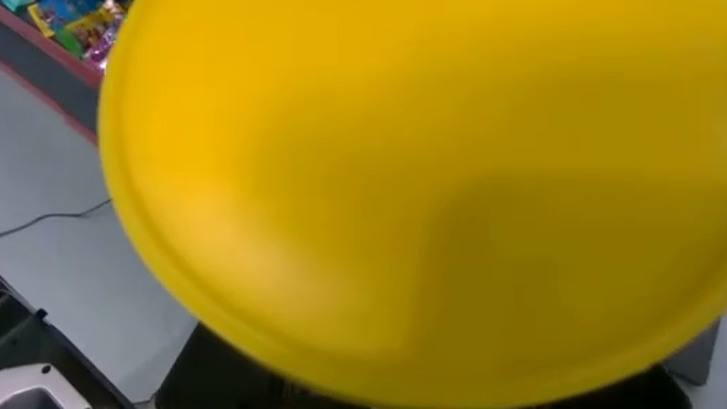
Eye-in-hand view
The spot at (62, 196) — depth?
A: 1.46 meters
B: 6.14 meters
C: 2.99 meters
A
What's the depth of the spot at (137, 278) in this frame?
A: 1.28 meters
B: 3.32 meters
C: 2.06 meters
A
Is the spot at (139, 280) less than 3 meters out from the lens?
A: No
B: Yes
B
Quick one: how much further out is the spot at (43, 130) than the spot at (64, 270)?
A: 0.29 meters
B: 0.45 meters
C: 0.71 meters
A
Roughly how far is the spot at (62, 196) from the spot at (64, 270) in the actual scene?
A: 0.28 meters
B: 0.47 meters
A
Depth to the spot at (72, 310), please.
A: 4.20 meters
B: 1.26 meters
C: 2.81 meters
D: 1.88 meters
B
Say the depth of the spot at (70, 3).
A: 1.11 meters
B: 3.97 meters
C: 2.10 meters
A
